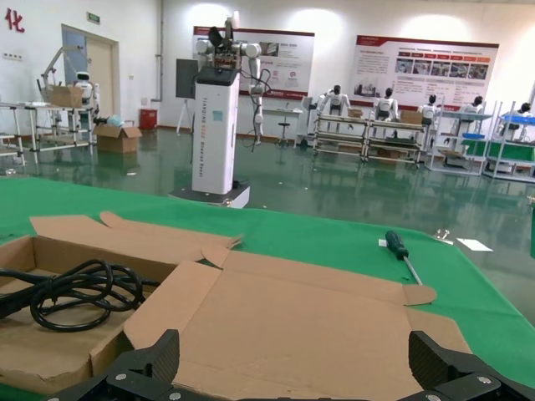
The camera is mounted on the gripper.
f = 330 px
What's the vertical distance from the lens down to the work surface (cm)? ~27.2 cm
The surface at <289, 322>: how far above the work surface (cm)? ~4.9 cm
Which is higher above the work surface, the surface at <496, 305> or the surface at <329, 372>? The surface at <329, 372>
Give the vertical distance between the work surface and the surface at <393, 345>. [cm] ~4.9 cm
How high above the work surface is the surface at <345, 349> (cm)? ~4.9 cm
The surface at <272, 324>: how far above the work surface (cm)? ~4.9 cm
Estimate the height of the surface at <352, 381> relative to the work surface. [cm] ~4.8 cm
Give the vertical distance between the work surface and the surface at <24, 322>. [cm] ~0.0 cm
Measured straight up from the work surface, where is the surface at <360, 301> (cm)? ~5.3 cm
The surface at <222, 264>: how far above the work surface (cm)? ~5.5 cm
